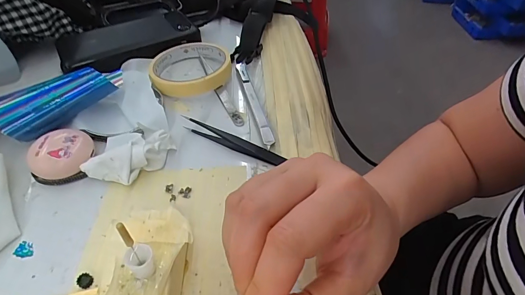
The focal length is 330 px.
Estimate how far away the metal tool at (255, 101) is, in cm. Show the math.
Opposite edges: (237, 63), (270, 145)
True size across the view ≈ 9.0 cm
Size in pixels = √((270 - 237)² + (145 - 63)²) = 88 px
Depth = focal length × true size / size in pixels = 330 × 9.0 / 88 = 33.8 cm
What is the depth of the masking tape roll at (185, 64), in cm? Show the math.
Opposite edges: (149, 78), (230, 61)
True size across the view ≈ 9.2 cm
Size in pixels = √((230 - 149)² + (78 - 61)²) = 83 px
Depth = focal length × true size / size in pixels = 330 × 9.2 / 83 = 36.6 cm
